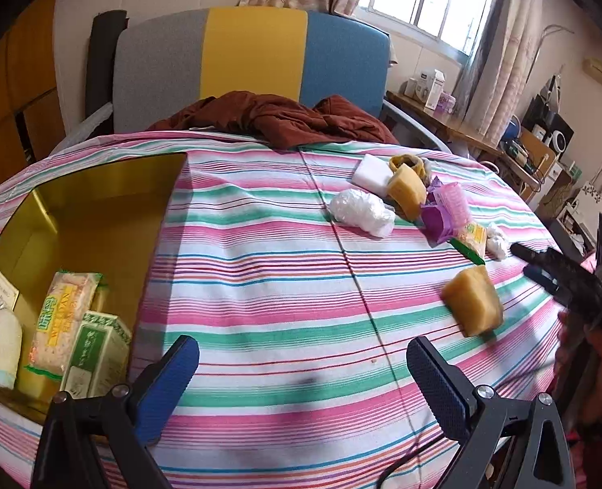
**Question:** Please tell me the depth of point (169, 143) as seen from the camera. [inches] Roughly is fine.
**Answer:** 15 in

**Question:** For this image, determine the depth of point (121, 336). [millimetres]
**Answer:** 131 mm

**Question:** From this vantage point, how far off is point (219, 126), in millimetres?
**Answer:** 400 mm

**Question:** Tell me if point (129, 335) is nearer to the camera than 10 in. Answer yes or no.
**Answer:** Yes

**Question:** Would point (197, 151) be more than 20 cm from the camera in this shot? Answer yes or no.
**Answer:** Yes

